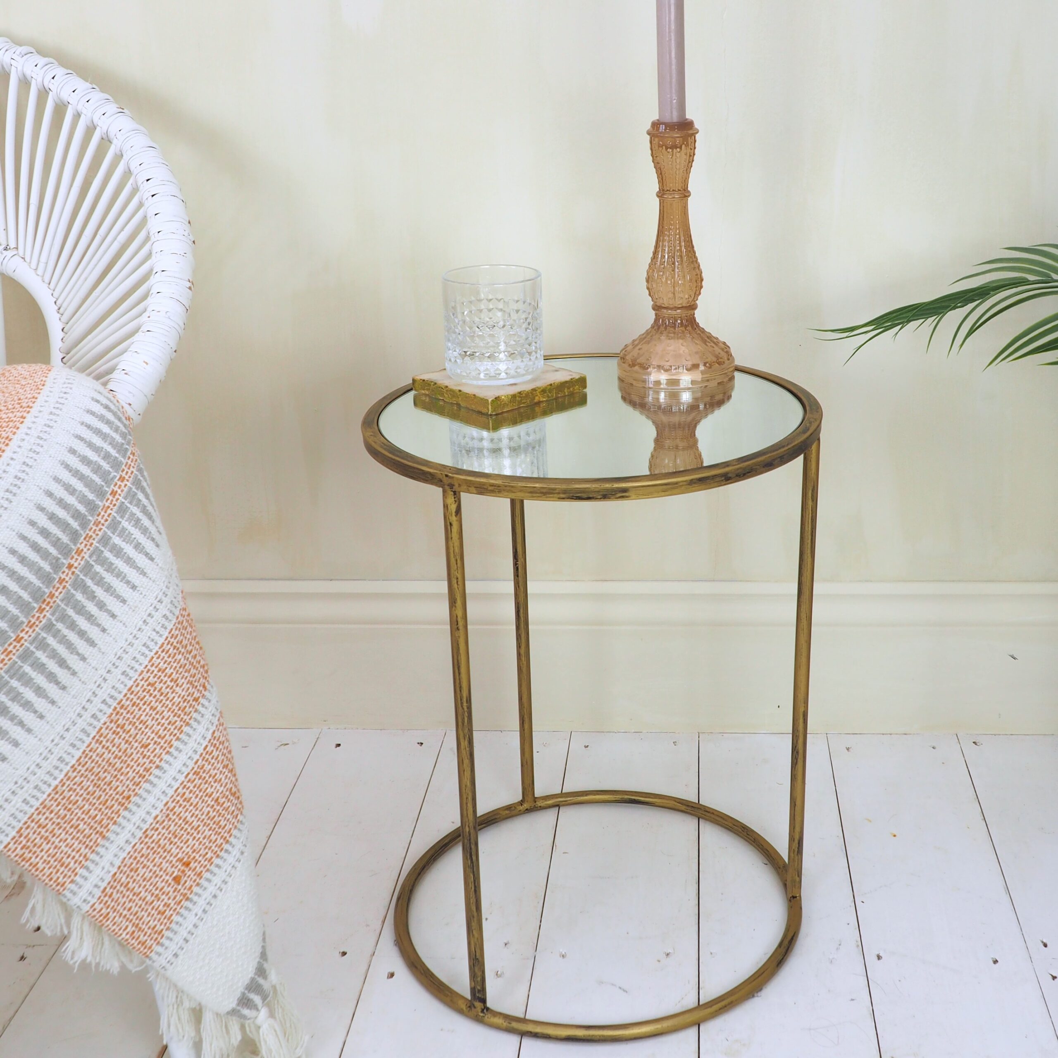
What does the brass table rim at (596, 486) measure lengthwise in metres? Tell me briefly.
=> 0.36 m.
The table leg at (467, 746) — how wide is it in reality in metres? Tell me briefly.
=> About 0.01 m, judging by the image.
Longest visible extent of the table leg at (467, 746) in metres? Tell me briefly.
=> 0.46 m, roughly.
